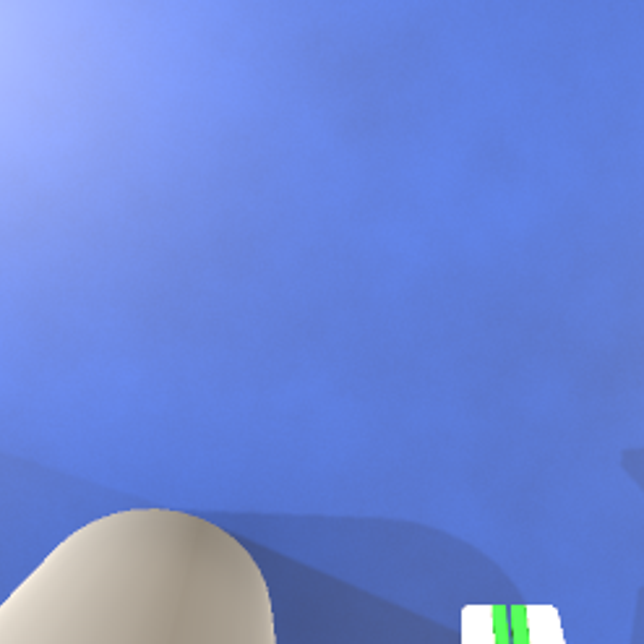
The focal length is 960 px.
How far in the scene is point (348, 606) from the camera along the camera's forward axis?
10.31 inches

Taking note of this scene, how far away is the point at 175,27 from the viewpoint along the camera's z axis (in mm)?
228

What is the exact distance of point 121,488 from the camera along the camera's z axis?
25.5 centimetres

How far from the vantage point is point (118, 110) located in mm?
233

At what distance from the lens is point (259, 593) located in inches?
9.60
